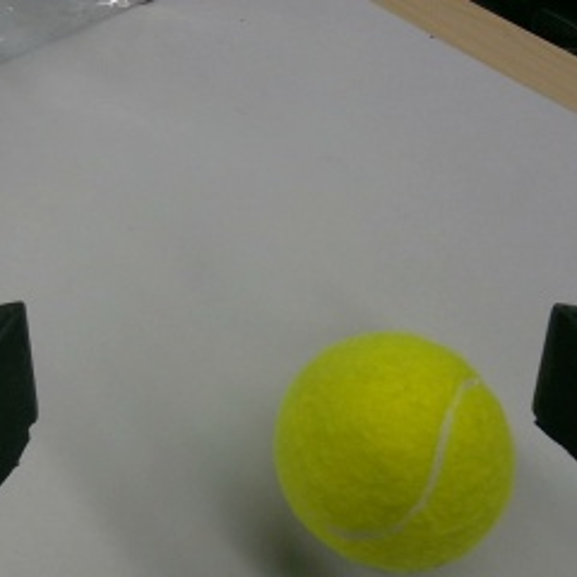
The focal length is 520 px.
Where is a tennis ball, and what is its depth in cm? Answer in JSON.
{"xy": [395, 441], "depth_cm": 12.5}
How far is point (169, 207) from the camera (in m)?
0.241
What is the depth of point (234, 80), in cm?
29.3
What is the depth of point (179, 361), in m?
0.200
